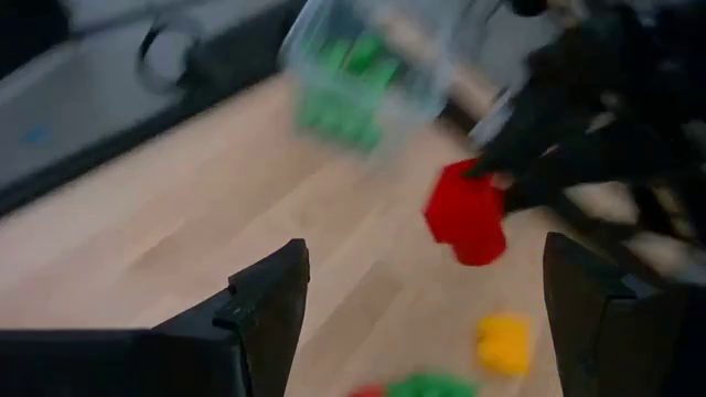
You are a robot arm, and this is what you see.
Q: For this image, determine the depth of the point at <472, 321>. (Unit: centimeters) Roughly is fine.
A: 46 cm
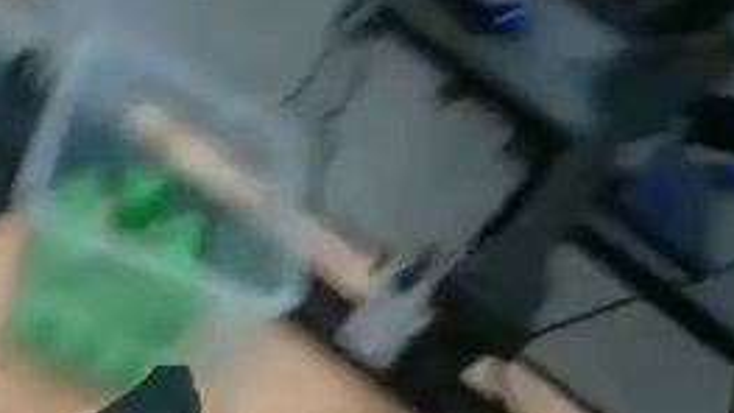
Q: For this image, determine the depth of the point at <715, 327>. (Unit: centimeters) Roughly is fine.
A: 128 cm
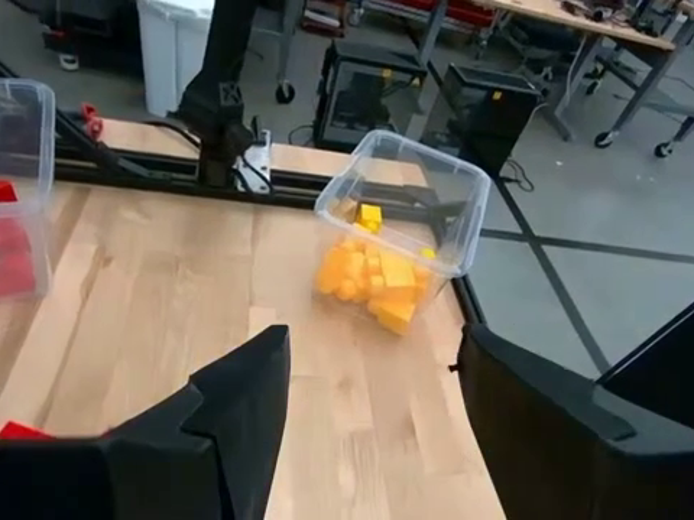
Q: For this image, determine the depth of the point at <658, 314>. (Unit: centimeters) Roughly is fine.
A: 223 cm
